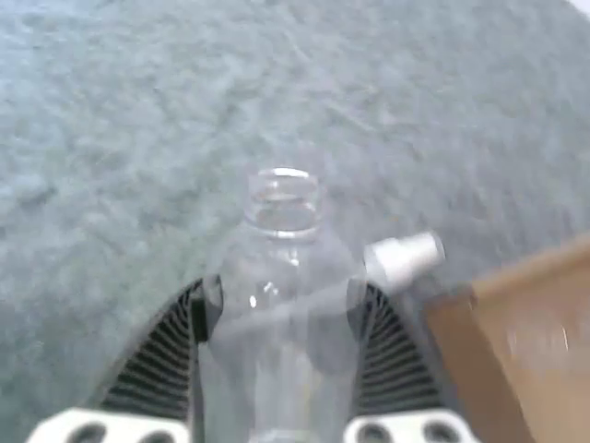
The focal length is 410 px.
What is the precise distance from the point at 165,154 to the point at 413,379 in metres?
0.202

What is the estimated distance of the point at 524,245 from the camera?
0.871 feet

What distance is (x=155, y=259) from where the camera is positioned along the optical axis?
8.84 inches

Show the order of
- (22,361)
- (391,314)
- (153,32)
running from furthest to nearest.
(153,32)
(22,361)
(391,314)

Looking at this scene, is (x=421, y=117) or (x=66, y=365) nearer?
(x=66, y=365)

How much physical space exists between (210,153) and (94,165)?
6.5 centimetres

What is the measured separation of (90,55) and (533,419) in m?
0.340

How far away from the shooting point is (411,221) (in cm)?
25.8

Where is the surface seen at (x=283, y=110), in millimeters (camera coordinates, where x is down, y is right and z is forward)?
(-73, -13, 270)

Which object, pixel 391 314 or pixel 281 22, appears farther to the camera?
pixel 281 22

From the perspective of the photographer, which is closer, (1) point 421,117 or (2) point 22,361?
(2) point 22,361

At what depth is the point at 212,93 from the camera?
266 mm

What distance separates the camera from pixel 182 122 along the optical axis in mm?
256

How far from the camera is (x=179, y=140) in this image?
25.2cm

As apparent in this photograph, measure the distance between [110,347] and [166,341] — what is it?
0.127 m

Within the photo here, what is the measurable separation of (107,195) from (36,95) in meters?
0.080

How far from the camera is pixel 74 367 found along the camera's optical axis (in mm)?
201

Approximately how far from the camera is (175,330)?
0.105m

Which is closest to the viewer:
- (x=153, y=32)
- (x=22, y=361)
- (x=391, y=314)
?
(x=391, y=314)

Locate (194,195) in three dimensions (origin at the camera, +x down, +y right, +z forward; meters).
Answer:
(-0.016, -0.063, 0.241)

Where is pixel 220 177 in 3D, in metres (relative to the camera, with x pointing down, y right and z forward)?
(-0.027, -0.049, 0.247)

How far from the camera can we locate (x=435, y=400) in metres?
0.085

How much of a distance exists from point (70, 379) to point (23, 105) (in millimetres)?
161
